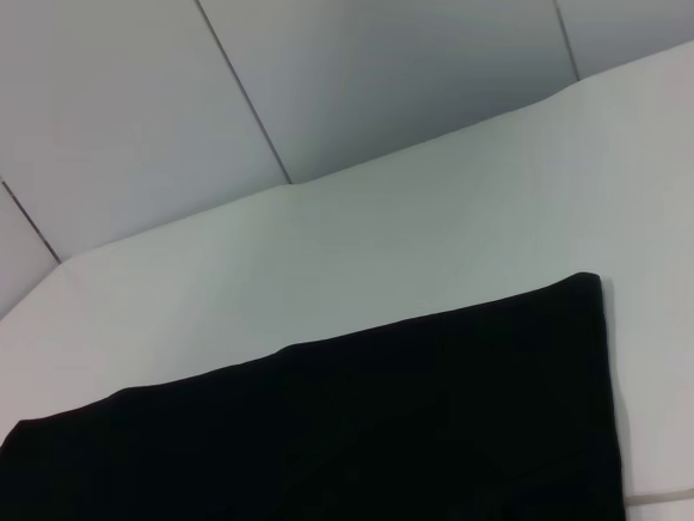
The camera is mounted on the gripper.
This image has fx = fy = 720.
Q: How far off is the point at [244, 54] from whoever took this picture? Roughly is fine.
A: 34 in
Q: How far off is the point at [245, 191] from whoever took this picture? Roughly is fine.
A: 39 in
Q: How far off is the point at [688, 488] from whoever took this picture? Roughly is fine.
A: 13 in
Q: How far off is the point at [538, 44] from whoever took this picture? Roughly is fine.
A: 32 in
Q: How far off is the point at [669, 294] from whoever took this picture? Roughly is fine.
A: 17 in
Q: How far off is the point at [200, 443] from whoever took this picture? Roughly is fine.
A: 21 in
